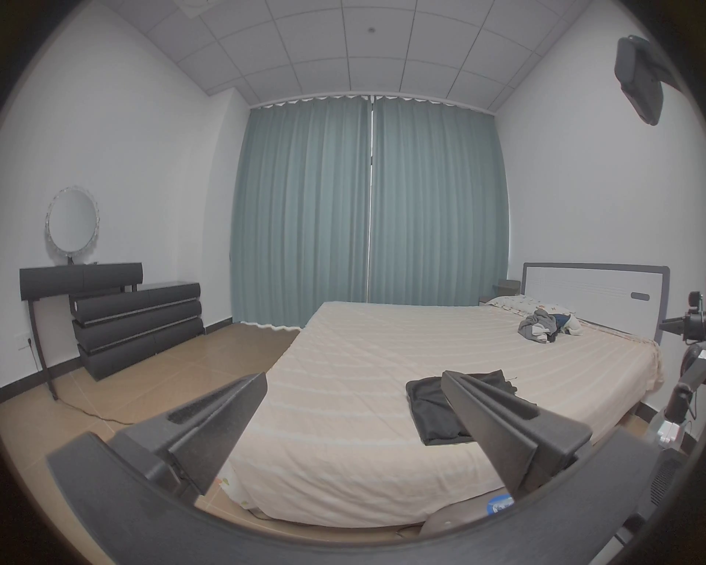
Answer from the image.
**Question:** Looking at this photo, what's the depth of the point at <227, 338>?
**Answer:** I'd say 167.2cm.

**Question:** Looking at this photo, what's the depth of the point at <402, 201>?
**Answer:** I'd say 190.7cm.

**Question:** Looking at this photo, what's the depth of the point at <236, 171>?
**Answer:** I'd say 193.9cm.

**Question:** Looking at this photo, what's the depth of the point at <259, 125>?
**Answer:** I'd say 189.7cm.

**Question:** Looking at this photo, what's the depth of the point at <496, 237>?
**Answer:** I'd say 187.6cm.

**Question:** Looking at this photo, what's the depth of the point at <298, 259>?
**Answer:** I'd say 202.6cm.

